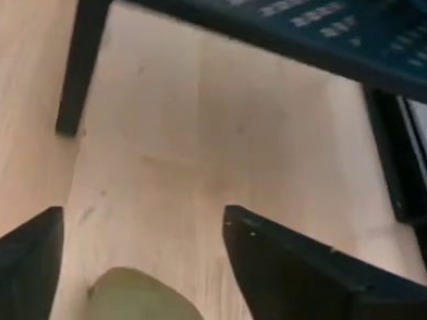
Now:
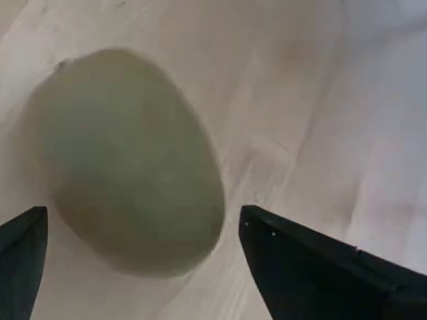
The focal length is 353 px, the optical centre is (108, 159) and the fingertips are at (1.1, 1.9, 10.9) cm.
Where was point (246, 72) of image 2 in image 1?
[195, 209]
